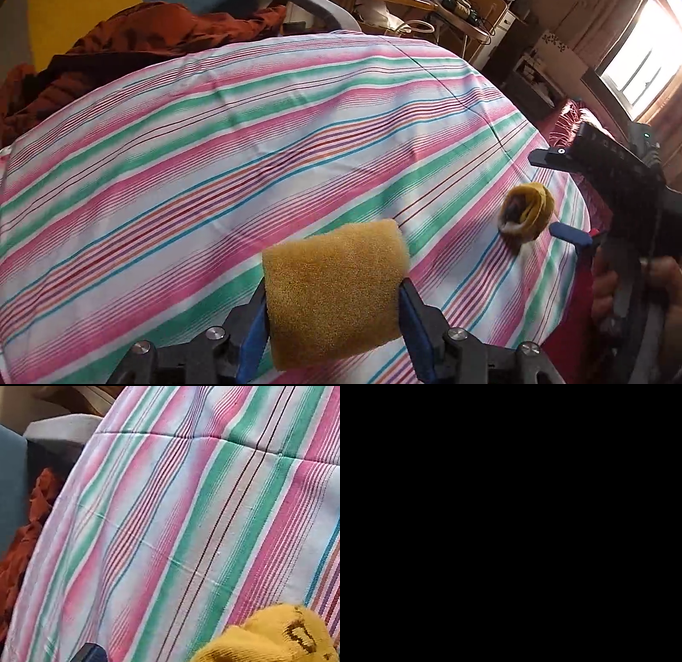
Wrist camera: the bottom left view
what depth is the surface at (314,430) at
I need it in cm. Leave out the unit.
17.9
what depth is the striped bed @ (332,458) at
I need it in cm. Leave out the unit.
16.3
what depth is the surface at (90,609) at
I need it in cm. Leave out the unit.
27.0
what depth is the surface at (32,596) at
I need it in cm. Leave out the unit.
37.4
